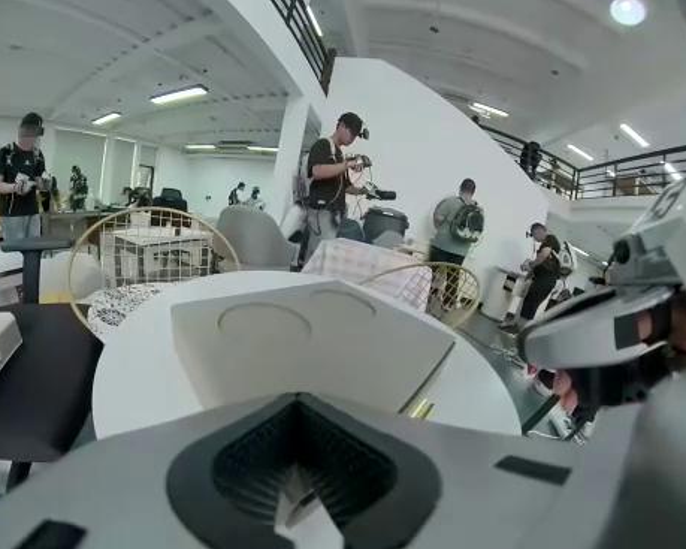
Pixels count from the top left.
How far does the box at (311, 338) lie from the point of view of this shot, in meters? About 0.179 m.
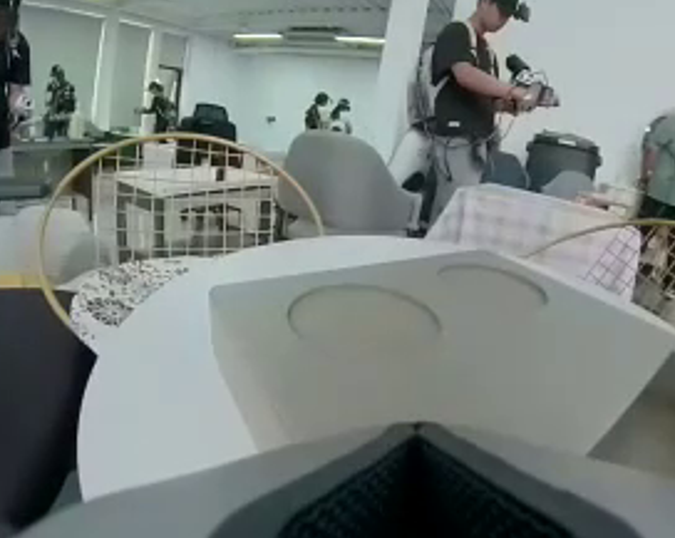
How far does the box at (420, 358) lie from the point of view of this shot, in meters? About 0.167 m.
